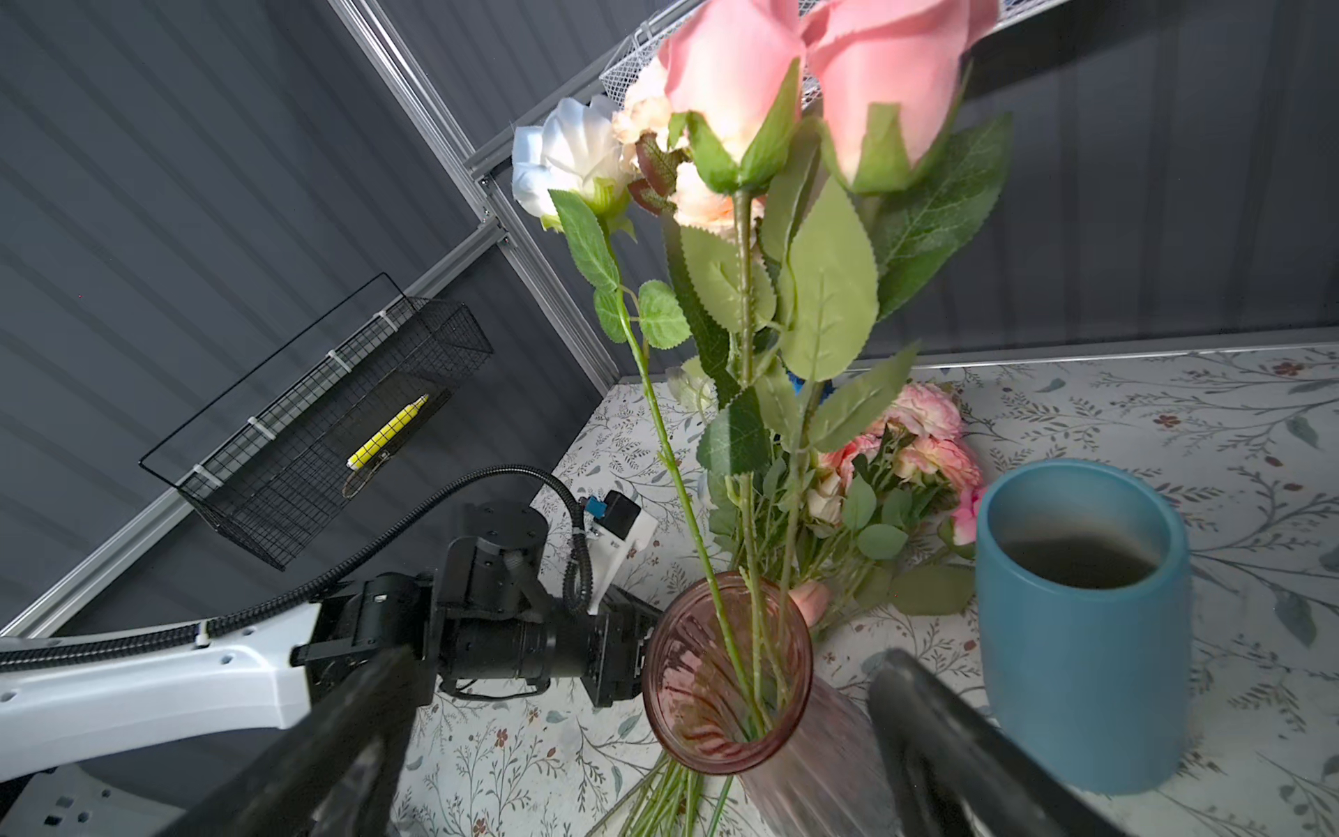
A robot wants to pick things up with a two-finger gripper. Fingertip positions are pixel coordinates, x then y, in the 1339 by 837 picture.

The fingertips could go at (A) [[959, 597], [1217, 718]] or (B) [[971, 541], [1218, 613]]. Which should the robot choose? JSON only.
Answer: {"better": "B", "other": "slips"}

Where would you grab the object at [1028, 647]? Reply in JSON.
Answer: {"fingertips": [[963, 559], [1220, 596]]}

